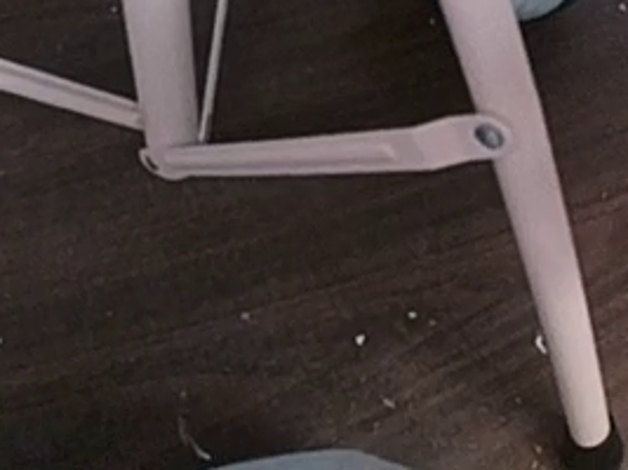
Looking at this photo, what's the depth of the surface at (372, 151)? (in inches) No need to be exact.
That's 7 inches.
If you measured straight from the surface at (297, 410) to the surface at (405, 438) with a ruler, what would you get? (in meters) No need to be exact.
I get 0.04 meters.
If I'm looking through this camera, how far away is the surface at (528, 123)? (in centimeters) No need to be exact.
16 centimeters or so.
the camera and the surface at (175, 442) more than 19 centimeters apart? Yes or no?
yes
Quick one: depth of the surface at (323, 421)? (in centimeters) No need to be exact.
About 26 centimeters.
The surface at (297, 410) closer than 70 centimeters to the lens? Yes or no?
yes
